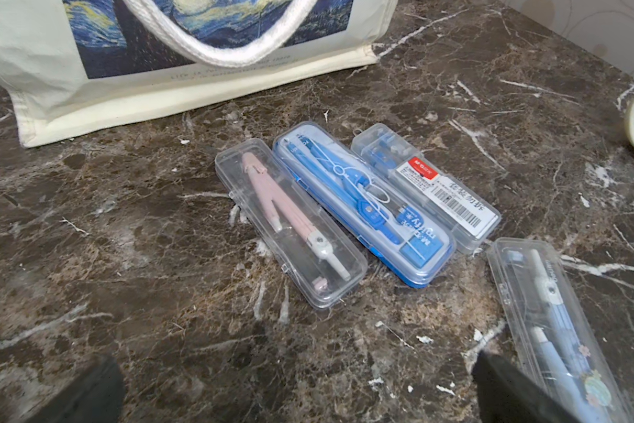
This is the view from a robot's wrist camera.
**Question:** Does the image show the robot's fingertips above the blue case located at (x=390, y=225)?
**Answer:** No.

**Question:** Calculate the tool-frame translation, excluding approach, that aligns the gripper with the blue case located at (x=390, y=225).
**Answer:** Right by 7cm, then down by 6cm.

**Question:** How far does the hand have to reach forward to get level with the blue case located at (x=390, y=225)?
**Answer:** 15cm.

